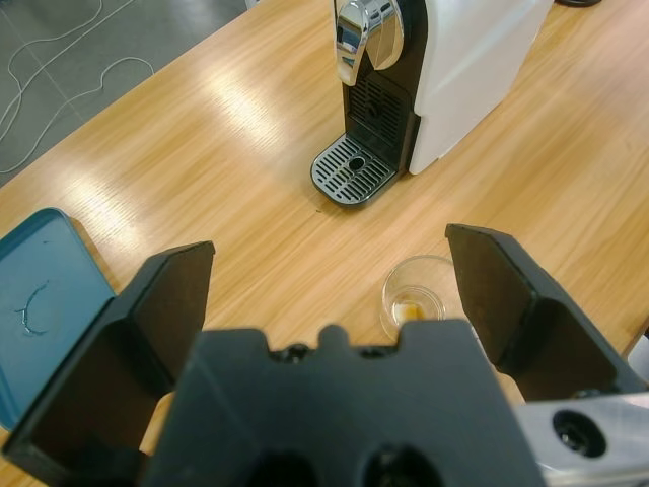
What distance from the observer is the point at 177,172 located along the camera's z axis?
1.319 feet

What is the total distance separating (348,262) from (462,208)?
0.480 ft

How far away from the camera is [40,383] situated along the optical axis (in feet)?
1.051

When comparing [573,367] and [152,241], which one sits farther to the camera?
[152,241]

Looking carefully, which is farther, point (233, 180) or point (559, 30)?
point (559, 30)

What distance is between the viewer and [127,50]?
1.671 meters

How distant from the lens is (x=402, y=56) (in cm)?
22.1

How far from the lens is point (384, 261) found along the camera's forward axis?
0.335 meters

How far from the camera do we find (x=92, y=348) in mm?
65

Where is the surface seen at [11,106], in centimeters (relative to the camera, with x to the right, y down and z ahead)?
(-182.1, -89.6, 162.7)

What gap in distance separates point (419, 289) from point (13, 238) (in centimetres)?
51.6

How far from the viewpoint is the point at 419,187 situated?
36.1 centimetres

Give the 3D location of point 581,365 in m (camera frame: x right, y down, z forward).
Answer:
(0.055, 0.023, 0.065)

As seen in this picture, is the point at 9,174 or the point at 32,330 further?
the point at 9,174

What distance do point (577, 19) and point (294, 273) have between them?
22.15 inches

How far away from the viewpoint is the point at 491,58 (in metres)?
0.271

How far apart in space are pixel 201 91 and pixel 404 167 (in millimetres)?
330
